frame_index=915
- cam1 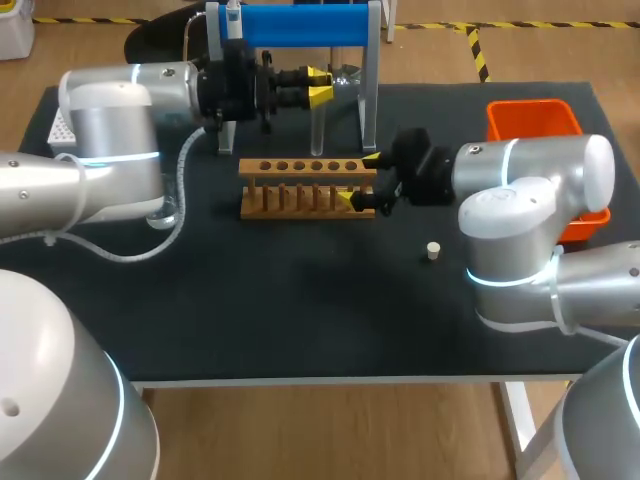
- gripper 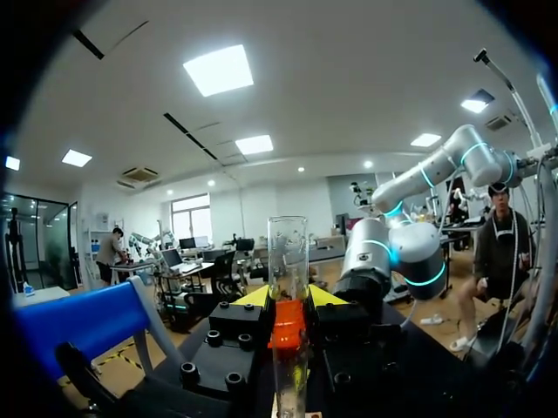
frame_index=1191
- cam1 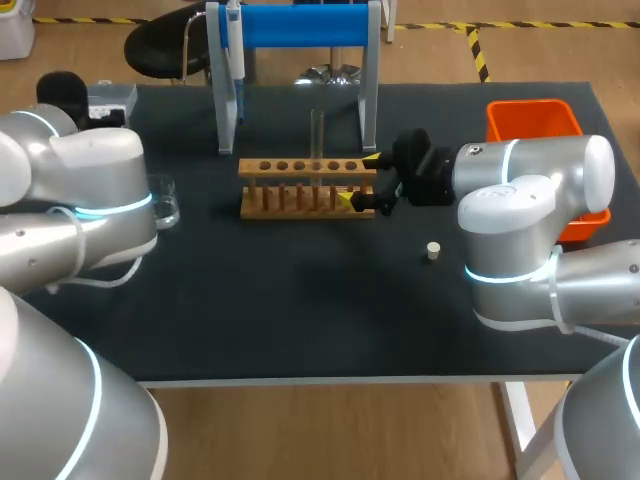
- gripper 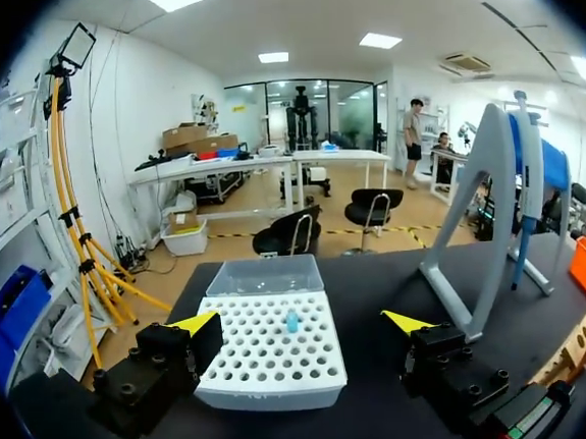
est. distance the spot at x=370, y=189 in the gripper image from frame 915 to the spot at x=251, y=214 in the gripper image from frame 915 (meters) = 3.7
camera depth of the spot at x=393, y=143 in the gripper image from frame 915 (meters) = 3.4
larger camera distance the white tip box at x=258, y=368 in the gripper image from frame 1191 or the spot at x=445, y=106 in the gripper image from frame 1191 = spot at x=445, y=106 in the gripper image from frame 1191
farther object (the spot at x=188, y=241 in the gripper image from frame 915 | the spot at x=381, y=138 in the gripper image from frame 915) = spot at x=188, y=241 in the gripper image from frame 915
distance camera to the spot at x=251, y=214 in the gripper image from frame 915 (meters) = 5.2
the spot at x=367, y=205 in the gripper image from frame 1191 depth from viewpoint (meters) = 1.2
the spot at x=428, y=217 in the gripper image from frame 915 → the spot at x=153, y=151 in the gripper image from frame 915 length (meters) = 6.1
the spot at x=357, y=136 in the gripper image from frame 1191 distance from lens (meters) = 5.5
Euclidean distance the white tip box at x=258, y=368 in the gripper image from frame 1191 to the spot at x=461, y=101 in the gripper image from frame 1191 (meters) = 6.0
